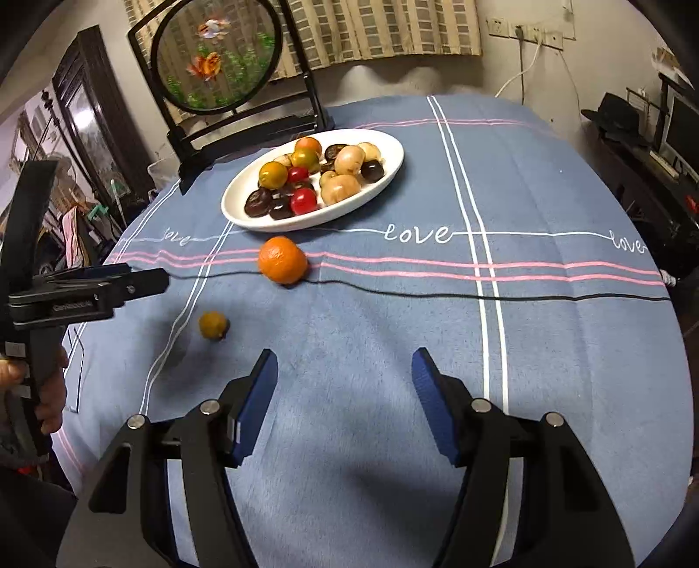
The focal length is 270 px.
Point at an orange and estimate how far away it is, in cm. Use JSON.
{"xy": [282, 261], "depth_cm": 22.7}
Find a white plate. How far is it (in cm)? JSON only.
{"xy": [234, 198], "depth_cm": 35.0}
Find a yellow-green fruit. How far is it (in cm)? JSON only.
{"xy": [214, 324], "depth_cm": 22.4}
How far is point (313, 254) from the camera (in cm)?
26.7
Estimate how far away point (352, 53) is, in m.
0.741
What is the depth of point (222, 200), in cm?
33.1
